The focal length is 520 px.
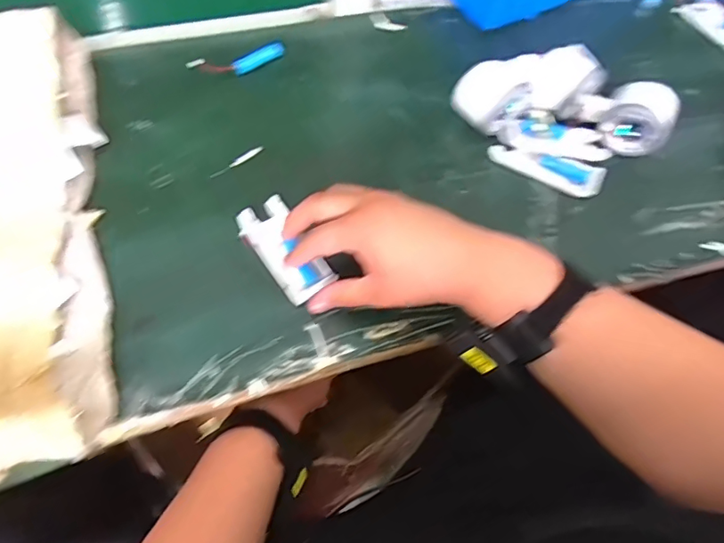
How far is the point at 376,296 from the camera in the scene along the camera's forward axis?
0.408 m

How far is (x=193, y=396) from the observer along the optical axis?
1.302 feet

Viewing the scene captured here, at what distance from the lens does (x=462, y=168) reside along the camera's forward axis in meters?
0.545

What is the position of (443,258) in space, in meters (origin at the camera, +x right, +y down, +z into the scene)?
(0.059, -0.009, 0.381)

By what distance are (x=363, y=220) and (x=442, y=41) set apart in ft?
1.134

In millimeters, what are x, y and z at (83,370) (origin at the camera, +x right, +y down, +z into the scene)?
(-209, 74, 375)

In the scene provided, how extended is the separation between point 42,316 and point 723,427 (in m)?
0.498

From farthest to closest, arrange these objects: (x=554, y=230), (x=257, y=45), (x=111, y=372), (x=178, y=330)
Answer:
(x=257, y=45) > (x=554, y=230) > (x=178, y=330) > (x=111, y=372)

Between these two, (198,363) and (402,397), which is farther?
(402,397)

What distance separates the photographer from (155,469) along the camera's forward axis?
0.956m

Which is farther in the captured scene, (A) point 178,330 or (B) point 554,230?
(B) point 554,230

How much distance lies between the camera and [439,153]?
55.6cm

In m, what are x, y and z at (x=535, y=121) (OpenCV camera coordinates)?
(0.174, -0.152, 0.539)

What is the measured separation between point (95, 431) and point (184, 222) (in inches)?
8.14

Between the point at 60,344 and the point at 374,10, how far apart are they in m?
0.502

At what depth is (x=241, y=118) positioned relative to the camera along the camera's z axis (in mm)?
532

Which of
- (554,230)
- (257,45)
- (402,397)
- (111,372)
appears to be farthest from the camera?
(402,397)

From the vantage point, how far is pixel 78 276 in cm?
42.4

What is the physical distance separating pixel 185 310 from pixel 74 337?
8.9cm

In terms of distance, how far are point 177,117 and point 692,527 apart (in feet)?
1.706

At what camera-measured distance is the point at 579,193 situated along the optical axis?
53.3 centimetres

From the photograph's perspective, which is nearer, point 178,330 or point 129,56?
point 178,330

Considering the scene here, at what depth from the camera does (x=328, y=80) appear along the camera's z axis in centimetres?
57.9
